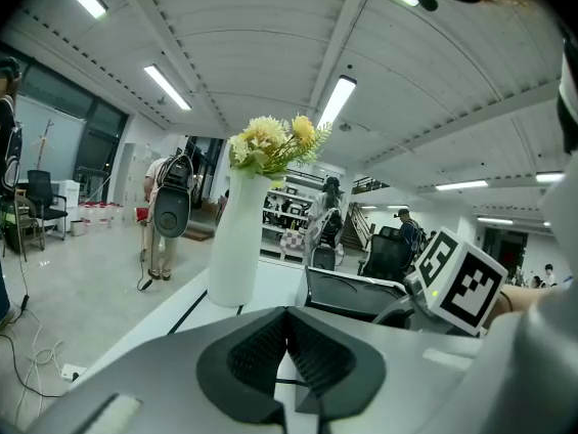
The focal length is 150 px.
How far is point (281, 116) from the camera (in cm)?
261.2
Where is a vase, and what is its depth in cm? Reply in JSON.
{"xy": [237, 239], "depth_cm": 24.8}
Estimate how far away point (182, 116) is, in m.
2.783
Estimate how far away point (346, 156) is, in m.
3.671
